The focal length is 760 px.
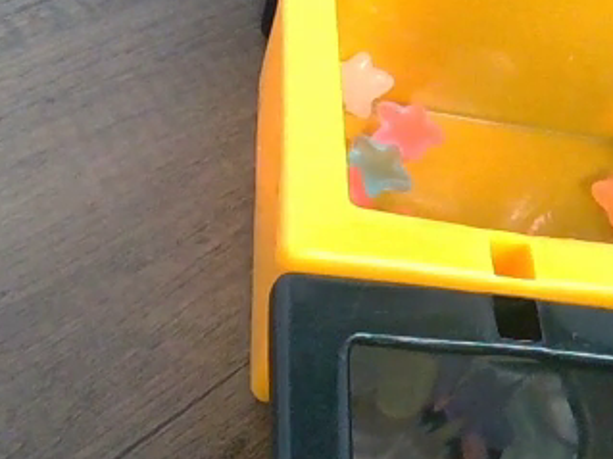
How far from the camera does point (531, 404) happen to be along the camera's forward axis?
12.1 cm

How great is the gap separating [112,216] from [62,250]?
1.6 centimetres

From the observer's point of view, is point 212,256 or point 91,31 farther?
point 91,31

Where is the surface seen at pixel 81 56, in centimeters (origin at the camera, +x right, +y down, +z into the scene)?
(-6.6, -5.0, 22.1)

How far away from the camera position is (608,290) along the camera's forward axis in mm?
116

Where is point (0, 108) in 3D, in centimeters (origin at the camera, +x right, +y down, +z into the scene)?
(-8.3, -3.3, 20.4)

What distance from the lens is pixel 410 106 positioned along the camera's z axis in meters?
0.23

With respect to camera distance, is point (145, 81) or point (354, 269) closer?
point (354, 269)

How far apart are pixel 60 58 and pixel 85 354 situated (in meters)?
0.09

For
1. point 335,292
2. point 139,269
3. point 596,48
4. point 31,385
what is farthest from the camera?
point 596,48

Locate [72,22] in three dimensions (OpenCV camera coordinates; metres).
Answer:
(-0.070, -0.062, 0.228)

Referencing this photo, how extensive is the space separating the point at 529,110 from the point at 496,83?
1.7 cm

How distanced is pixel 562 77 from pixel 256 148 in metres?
0.10

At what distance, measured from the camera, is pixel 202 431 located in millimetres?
168

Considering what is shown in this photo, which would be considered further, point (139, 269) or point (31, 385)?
point (139, 269)

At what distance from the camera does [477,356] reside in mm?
106

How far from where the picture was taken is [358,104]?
22.1 centimetres

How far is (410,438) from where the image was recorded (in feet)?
0.43

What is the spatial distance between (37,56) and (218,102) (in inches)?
2.08

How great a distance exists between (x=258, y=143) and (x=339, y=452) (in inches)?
5.27

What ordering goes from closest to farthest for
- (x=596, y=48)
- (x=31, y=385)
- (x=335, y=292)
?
(x=335, y=292) → (x=31, y=385) → (x=596, y=48)

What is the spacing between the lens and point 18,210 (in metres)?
0.19

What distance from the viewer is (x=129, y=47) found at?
0.23 meters
